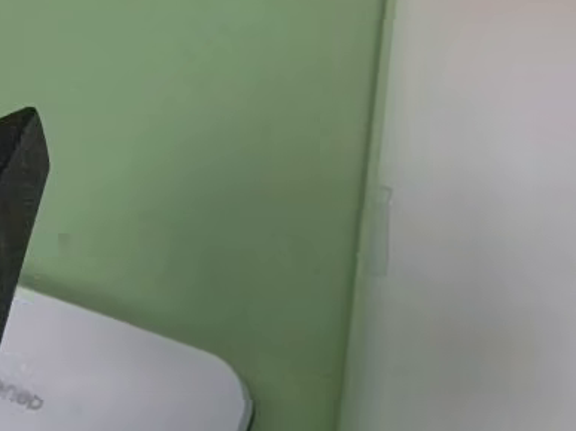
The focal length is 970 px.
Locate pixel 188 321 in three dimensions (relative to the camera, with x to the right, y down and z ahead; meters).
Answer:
(-0.032, 0.034, 0.318)

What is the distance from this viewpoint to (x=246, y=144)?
333 millimetres

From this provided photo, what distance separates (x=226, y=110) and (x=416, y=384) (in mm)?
116

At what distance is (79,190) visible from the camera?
344 mm

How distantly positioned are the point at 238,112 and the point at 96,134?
53 mm

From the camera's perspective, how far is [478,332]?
11.65 inches

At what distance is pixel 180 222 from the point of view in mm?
330

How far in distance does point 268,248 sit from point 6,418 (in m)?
0.10

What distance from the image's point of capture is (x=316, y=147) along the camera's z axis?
327mm

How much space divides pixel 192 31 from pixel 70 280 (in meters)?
0.10

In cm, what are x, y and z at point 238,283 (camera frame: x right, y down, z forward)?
(-1.6, 2.2, 31.7)

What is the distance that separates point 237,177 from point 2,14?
12.4cm

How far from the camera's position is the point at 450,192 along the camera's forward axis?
31.3 cm

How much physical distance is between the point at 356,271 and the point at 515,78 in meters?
0.09

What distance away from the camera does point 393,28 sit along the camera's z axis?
1.106 feet

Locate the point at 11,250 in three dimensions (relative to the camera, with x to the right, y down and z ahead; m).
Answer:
(-0.031, 0.004, 0.109)

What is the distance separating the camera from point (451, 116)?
1.054 ft

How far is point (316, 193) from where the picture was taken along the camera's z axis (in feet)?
1.05
